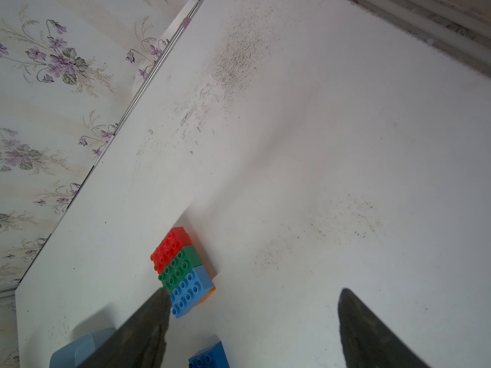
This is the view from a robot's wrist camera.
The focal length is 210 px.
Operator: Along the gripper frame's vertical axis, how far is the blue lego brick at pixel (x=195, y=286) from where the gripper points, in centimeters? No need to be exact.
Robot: 14 centimeters down
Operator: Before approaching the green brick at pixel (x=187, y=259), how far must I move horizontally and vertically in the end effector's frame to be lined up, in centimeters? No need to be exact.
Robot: 9 centimeters left, 13 centimeters down
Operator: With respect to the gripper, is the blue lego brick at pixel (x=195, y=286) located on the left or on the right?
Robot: left
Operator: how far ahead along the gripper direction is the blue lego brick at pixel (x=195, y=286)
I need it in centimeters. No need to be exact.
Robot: 12 centimeters
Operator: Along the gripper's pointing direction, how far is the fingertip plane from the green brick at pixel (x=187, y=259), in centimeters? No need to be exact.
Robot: 15 centimeters
